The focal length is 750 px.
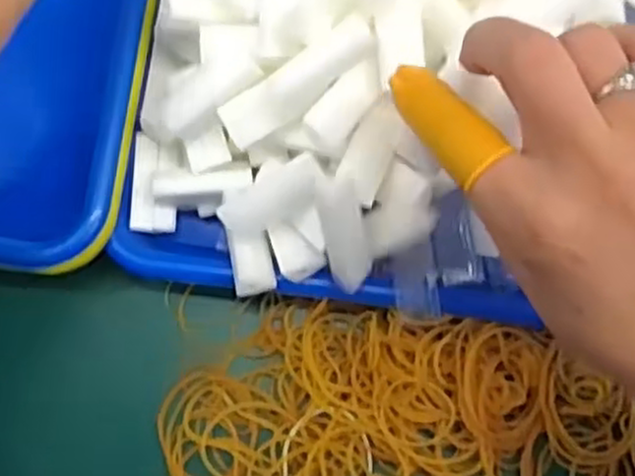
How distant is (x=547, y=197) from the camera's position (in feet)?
0.699

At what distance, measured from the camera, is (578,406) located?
0.349 m

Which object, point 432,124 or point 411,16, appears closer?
point 432,124

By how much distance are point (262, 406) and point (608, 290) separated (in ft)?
0.596

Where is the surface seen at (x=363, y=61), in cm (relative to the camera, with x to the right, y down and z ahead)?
(1.8, -7.0, 29.7)

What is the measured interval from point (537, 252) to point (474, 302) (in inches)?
4.80

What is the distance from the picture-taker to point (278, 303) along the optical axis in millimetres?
362

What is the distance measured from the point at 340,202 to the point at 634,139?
0.118m

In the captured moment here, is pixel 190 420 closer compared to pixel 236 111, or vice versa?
pixel 236 111

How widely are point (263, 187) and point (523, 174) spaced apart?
12.9 cm

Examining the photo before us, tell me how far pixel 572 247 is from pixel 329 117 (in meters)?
0.122

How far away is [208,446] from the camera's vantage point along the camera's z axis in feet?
1.119

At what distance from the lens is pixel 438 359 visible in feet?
1.087

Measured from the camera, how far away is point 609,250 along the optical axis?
0.213 m

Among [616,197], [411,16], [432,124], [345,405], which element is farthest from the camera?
[345,405]

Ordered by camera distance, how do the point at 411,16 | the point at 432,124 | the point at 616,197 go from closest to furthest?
the point at 616,197 → the point at 432,124 → the point at 411,16

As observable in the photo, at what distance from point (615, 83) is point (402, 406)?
0.176 meters

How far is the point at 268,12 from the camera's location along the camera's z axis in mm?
297

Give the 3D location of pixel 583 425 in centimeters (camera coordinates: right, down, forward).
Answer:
(12.5, 8.8, 35.1)

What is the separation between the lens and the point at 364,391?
1.104 ft

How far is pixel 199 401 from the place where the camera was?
0.350m

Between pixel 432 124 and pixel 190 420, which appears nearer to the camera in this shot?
pixel 432 124

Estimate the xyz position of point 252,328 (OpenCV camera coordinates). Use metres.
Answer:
(-0.031, 0.044, 0.361)
